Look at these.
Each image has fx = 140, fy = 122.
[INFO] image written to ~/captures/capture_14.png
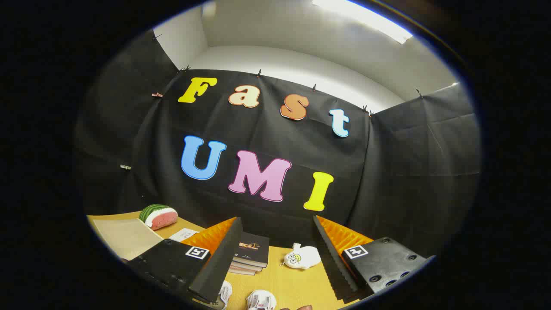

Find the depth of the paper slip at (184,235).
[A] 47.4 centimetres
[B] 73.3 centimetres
A
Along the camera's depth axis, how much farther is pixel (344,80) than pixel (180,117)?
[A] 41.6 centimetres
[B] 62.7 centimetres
A
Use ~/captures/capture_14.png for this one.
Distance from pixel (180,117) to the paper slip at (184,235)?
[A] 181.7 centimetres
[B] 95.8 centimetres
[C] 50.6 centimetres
B
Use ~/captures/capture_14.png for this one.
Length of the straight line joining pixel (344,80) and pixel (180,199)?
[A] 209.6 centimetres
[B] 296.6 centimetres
A
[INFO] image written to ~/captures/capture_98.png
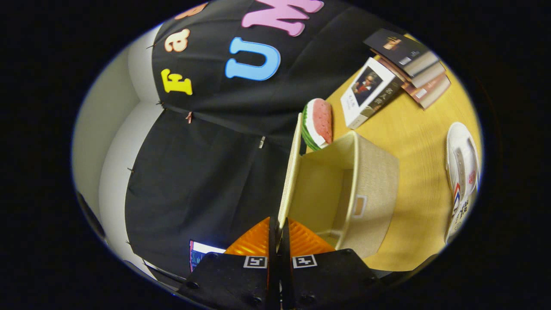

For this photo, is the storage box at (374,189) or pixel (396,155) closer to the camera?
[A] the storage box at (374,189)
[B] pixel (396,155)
A
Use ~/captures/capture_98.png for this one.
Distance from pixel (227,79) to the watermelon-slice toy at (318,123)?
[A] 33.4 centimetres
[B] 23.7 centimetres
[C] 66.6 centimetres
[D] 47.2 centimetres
C
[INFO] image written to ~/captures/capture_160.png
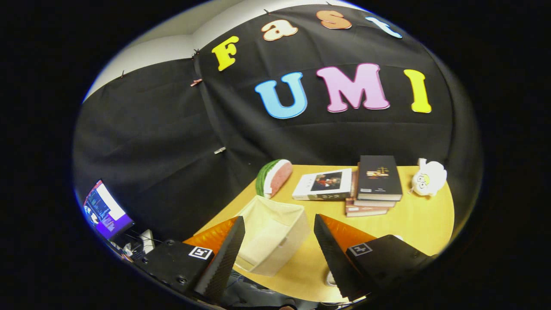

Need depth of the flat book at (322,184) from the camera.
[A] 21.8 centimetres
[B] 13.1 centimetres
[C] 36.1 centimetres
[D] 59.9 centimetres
D
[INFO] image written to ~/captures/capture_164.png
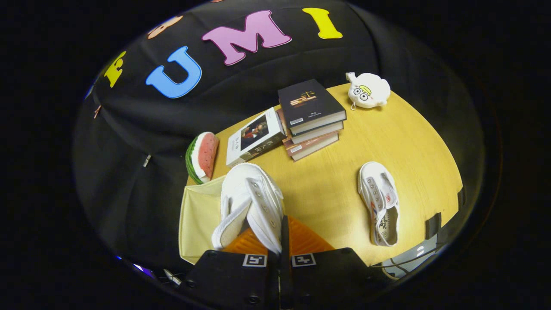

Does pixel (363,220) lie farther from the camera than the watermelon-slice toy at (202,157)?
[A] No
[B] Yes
A
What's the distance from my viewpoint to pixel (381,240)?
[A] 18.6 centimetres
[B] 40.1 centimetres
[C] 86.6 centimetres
A
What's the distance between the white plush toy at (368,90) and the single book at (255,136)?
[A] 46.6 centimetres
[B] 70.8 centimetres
A
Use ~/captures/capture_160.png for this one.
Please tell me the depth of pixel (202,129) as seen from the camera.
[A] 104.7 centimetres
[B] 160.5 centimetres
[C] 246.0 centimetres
A
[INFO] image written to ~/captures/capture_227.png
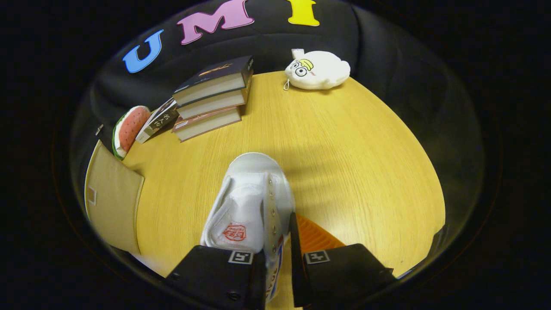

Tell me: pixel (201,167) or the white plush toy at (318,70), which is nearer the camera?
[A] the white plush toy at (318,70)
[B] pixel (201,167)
B
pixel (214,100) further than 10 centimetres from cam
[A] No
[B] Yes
B
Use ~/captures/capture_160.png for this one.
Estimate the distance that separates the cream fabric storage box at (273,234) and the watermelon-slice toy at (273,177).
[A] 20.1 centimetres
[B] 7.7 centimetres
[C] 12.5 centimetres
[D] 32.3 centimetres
D
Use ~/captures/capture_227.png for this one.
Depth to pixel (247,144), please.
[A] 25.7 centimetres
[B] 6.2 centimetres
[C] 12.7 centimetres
A
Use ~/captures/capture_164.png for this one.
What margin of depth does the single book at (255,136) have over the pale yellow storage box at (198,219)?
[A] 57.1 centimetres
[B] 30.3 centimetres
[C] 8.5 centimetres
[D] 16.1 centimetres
D
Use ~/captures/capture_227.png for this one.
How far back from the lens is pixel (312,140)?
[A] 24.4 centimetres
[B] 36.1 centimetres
A
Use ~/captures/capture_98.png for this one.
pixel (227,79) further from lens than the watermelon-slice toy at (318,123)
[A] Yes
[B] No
A
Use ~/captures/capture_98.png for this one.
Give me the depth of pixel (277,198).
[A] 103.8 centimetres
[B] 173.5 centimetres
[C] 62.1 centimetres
A
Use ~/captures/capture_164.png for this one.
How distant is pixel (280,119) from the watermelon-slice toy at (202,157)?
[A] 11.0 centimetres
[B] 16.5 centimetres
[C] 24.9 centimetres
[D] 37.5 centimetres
D
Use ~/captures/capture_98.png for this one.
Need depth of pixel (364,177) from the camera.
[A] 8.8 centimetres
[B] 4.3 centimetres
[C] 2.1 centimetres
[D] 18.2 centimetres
D
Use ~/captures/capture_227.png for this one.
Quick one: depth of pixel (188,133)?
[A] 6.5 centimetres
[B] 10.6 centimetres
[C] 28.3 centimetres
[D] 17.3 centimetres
C
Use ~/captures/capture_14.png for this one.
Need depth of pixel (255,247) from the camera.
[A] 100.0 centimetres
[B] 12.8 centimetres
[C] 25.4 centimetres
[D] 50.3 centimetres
D
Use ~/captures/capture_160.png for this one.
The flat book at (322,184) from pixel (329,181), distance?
3.4 centimetres
